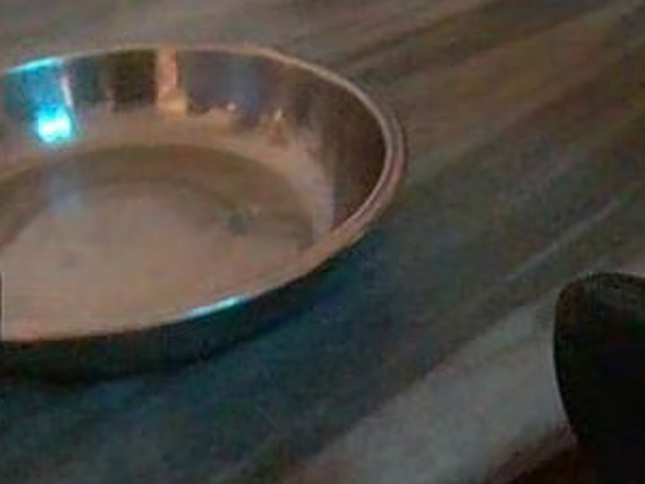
Please estimate how far the surface at 551,140 lies from the surface at 189,217. Around 4.8 inches.
how far away is the surface at 78,61 from the camera in this shot Around 11.0 inches.
distance the surface at 26,247 and the surface at 568,228 Around 5.9 inches.
